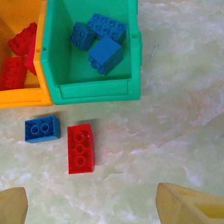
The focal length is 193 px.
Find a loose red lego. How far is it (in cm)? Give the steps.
Position in the image: (80, 148)
Endpoints: (80, 125), (81, 173)
Size in the image = √((81 − 80)² + (173 − 125)²) = 48 px
Physical size ≈ 6.4 cm
Distance = focal length × physical size / size in the image = 193 × 6.4 / 48 = 25.7 cm
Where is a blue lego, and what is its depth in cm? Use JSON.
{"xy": [42, 129], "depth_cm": 28.3}
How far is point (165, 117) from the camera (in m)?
0.259
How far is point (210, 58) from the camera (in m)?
0.265
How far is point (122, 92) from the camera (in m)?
0.248
